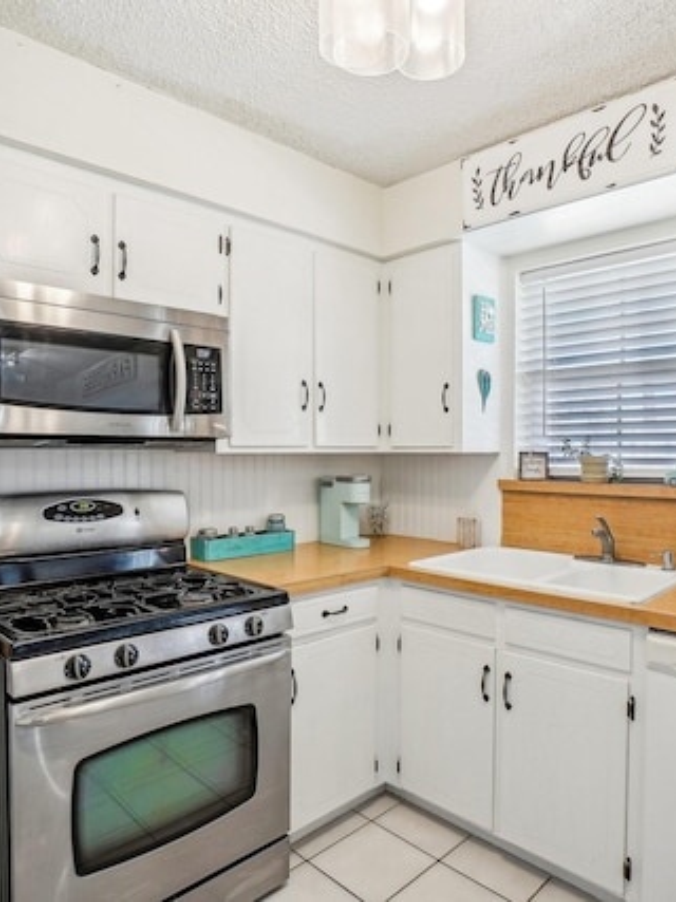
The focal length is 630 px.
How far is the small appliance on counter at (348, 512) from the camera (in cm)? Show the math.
Edges: (345, 476), (345, 547)
Real size ≈ 32.5 cm
Apparent size = 547 - 476 = 71 px
Distance = focal length × real size / apparent size = 630 × 32.5 / 71 = 288.4 cm
